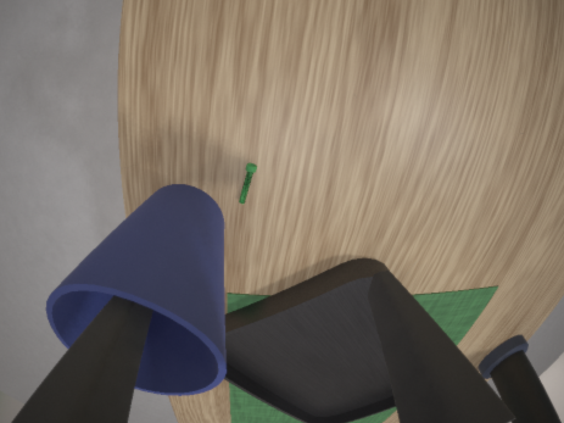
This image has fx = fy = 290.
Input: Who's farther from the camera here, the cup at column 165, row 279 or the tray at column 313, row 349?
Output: That would be the tray.
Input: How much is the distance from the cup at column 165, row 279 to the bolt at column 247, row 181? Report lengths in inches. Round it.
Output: Approximately 3 inches.
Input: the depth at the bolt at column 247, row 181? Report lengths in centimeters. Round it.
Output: Roughly 16 centimeters from the viewpoint.
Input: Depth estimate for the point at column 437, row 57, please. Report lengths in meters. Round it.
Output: It's about 0.13 meters away.
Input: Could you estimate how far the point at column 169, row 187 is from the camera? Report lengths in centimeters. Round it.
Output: Roughly 16 centimeters from the viewpoint.
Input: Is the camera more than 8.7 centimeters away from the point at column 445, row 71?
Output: yes
